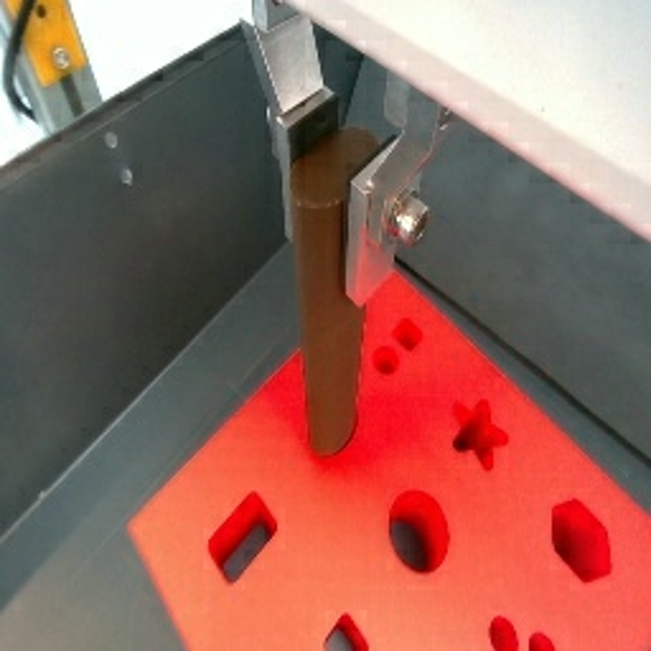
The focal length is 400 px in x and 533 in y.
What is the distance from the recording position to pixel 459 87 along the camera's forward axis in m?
0.073

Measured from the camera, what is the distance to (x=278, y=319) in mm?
354

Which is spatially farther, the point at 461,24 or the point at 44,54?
the point at 44,54

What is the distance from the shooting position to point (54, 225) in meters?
0.238

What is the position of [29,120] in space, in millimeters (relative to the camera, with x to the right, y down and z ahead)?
(-209, -111, 285)

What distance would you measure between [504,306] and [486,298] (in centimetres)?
1.5

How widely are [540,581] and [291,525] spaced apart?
0.463ft

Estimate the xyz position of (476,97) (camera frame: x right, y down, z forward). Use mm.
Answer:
(29, -32, 73)

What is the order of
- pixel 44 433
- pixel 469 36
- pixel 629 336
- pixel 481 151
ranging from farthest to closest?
pixel 481 151, pixel 629 336, pixel 44 433, pixel 469 36

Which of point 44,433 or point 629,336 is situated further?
point 629,336

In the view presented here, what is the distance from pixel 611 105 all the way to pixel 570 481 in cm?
23.8

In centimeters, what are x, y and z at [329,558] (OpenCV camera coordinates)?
(0.6, 9.8, 22.1)

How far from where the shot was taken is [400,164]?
10.9 cm

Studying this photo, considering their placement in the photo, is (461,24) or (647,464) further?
(647,464)

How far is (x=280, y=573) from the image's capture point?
0.711 feet

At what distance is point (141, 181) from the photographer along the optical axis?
0.888 feet

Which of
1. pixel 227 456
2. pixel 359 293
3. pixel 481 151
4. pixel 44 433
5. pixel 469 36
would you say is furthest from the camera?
pixel 481 151

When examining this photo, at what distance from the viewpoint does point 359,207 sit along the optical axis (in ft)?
0.369

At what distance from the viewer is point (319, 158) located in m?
0.124

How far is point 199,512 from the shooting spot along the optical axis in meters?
0.229

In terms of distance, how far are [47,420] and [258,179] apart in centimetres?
21.1

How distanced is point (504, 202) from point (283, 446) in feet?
0.802

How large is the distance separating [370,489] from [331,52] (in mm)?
294
